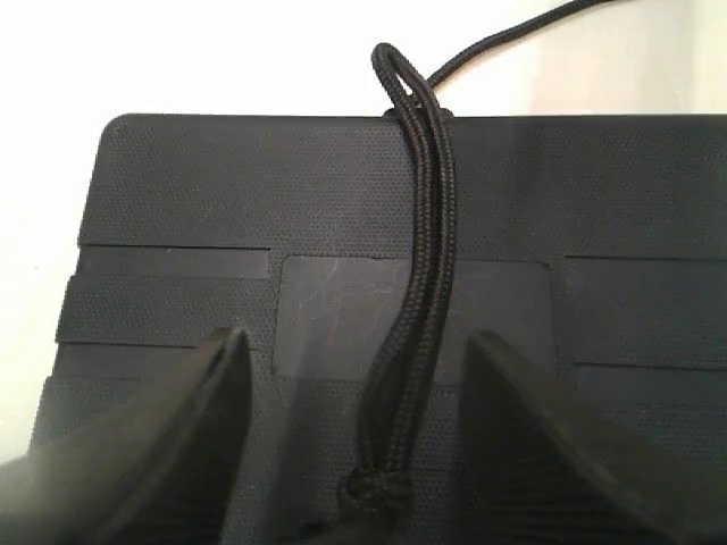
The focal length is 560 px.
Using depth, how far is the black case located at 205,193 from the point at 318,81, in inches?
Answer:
around 4.9 inches
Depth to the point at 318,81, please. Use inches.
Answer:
around 12.4 inches
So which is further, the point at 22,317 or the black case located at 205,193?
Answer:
the point at 22,317
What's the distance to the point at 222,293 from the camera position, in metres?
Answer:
around 0.208 metres
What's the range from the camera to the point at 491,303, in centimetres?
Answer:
around 20.0 centimetres
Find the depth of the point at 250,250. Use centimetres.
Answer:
around 21.3 centimetres
